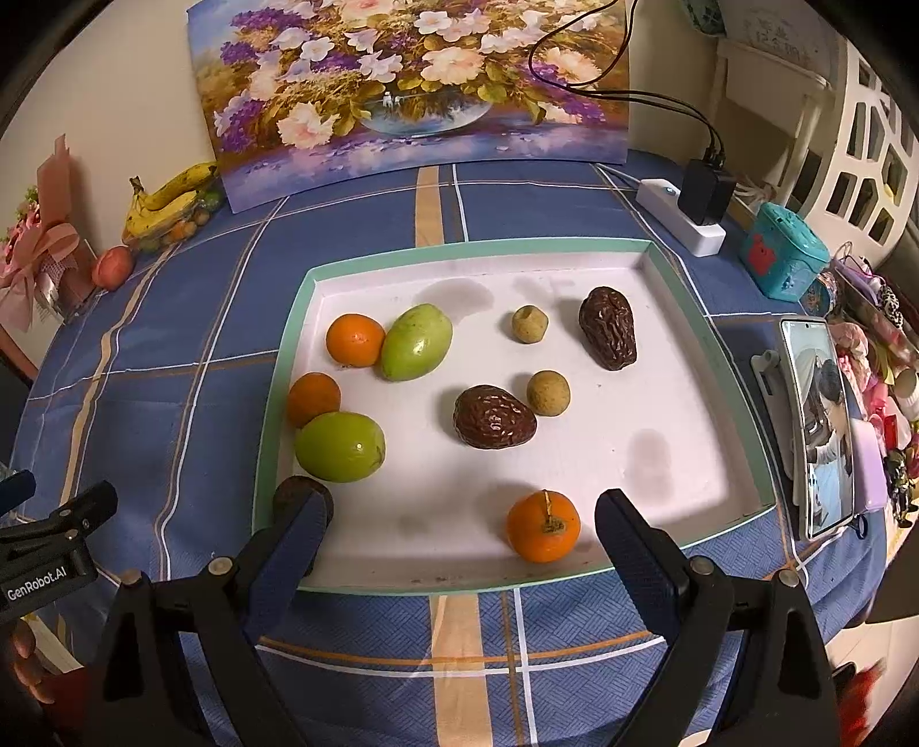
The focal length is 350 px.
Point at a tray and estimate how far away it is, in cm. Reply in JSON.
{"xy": [665, 429], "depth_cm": 19.3}
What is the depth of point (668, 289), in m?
0.23
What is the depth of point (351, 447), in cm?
17.0
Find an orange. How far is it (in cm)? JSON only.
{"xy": [352, 338], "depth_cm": 20.8}
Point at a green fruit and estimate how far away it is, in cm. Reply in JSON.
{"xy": [339, 447], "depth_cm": 16.9}
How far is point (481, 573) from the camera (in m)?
0.16
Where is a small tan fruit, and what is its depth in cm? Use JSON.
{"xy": [547, 390], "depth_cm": 18.9}
